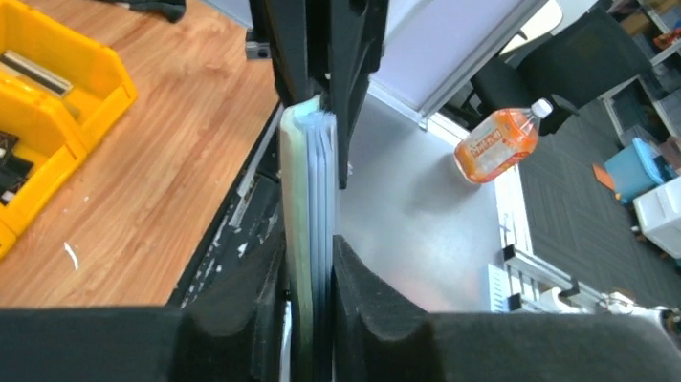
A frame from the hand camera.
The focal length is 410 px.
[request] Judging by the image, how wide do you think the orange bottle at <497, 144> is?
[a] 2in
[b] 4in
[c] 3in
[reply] b
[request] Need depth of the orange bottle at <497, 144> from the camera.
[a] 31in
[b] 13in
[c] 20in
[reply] a
